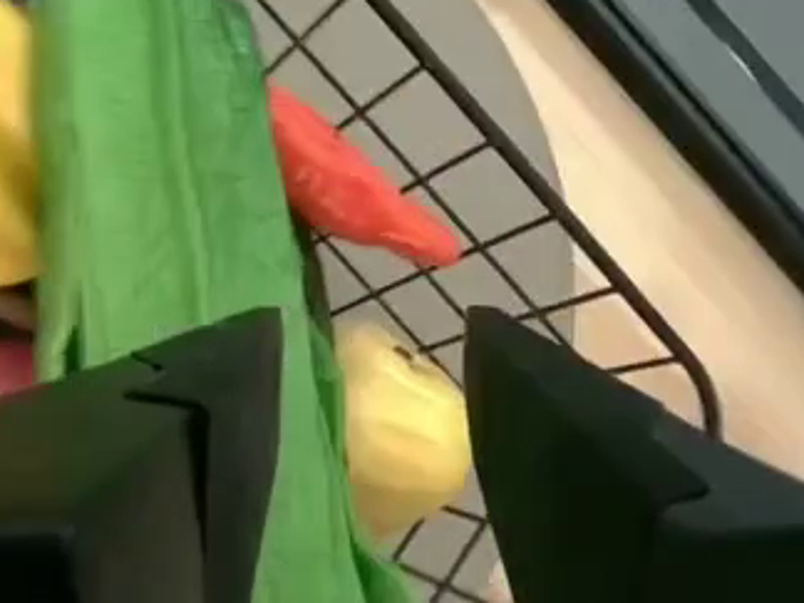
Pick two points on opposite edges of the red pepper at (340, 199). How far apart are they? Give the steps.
Real size ≈ 2.4 cm
Edges: (318, 226), (372, 164)
Apparent size = √((372 - 318)² + (226 - 164)²) = 82 px
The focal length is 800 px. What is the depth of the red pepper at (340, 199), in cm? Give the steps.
Depth = focal length · real size / apparent size = 800 · 2.4 / 82 = 23.4 cm
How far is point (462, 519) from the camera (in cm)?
33.7
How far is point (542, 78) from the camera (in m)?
0.414
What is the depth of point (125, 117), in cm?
16.7
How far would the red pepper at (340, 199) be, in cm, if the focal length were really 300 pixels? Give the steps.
Depth = focal length · real size / apparent size = 300 · 2.4 / 82 = 8.8 cm
